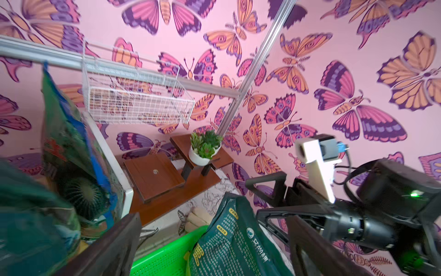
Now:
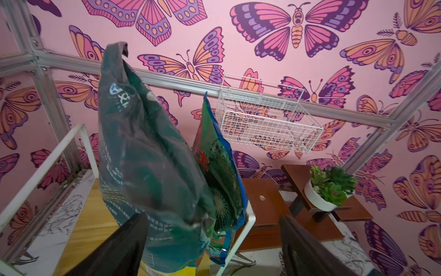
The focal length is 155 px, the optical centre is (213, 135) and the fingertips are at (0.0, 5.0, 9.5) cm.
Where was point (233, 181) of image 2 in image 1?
[92, 163]
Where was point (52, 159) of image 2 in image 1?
out of view
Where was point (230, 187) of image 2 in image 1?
[92, 170]
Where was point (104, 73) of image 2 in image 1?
out of view
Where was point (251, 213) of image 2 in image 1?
[128, 187]
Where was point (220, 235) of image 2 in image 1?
[99, 221]
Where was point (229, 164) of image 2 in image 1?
[83, 146]
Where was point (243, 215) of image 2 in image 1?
[115, 193]
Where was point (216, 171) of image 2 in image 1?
[75, 158]
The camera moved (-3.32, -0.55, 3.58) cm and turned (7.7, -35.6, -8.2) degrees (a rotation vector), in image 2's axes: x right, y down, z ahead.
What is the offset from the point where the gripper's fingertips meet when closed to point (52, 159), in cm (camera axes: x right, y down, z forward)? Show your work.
Same point in image 1: out of view, so can't triangulate
Depth by eye ≈ 22.2 cm
Right of the camera ≈ -23.2 cm
Down from the camera ≈ 3.2 cm
Offset = (right, down, depth) − fingertips = (-23.2, 3.2, 22.2) − (0.0, 5.0, 9.5) = (-23.2, -1.8, 12.7) cm
Is that point where the fingertips would close? no
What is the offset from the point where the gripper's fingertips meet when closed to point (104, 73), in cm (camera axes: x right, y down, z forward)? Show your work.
Same point in image 1: out of view, so can't triangulate
Depth by eye ≈ 12.1 cm
Right of the camera ≈ -8.5 cm
Down from the camera ≈ -4.5 cm
Offset = (right, down, depth) − fingertips = (-8.5, -4.5, 12.1) − (0.0, 5.0, 9.5) = (-8.5, -9.5, 2.6) cm
Is that point where the fingertips would close? no
